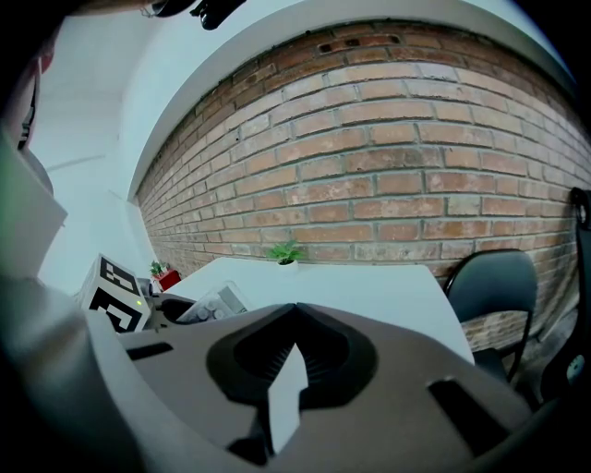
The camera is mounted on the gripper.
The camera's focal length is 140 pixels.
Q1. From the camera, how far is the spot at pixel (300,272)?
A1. 40.2 cm

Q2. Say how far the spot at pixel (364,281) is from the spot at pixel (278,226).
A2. 29.0 cm

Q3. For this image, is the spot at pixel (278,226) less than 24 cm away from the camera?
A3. no

